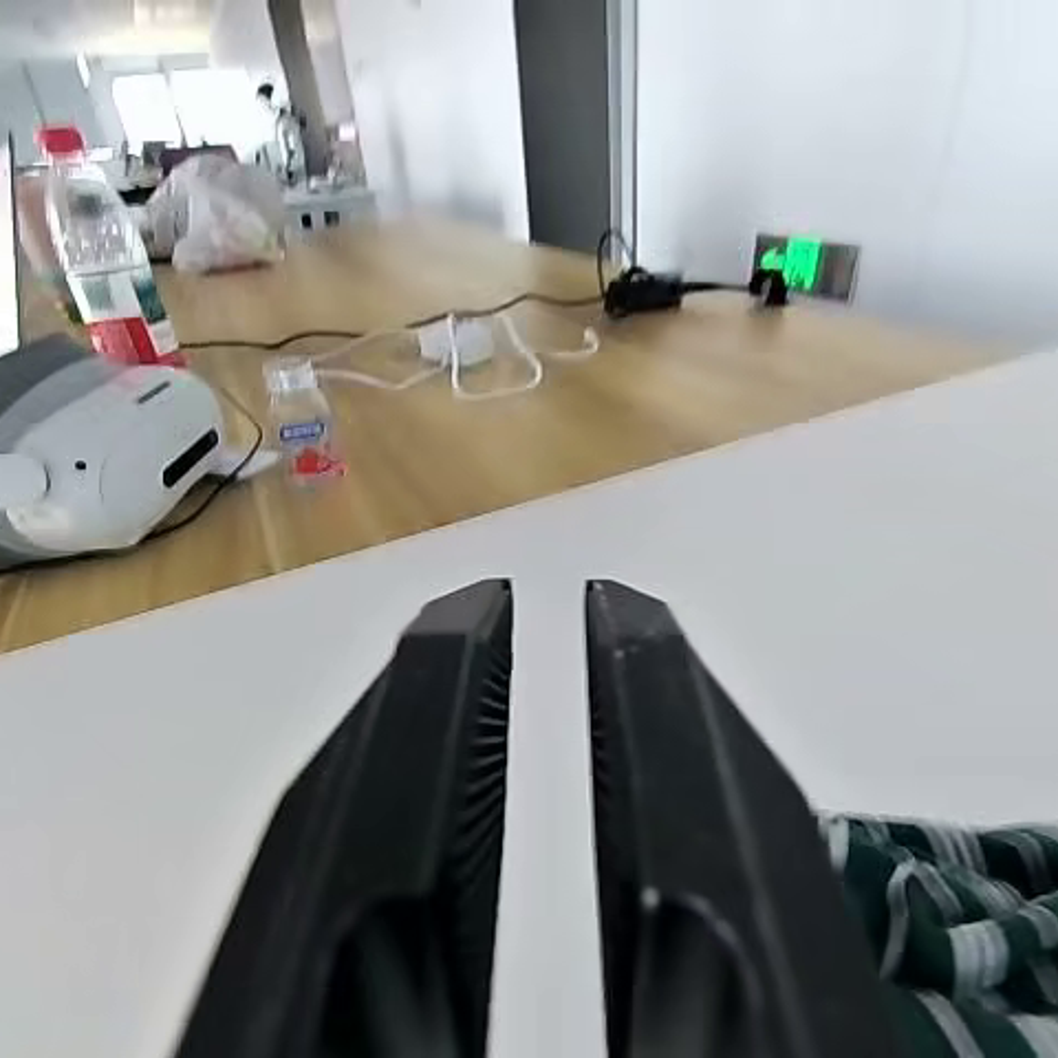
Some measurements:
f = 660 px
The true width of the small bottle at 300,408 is 3.4 centimetres.
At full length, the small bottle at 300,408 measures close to 7.9 centimetres.
